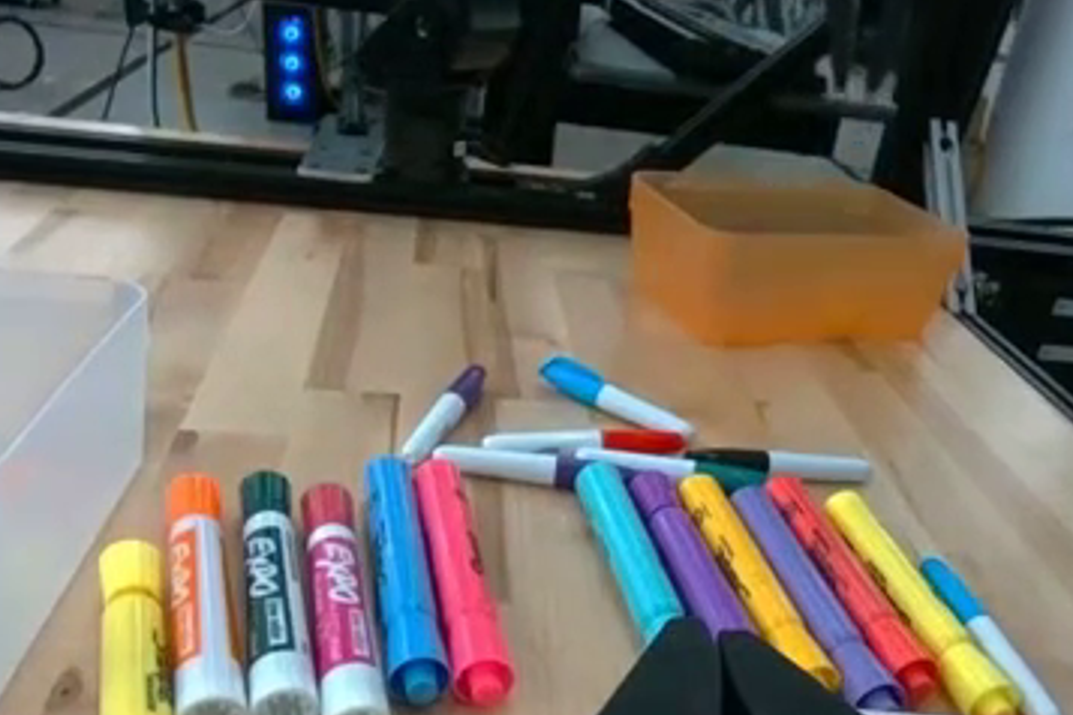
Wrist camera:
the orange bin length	7.9 inches.
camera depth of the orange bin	22.4 inches.
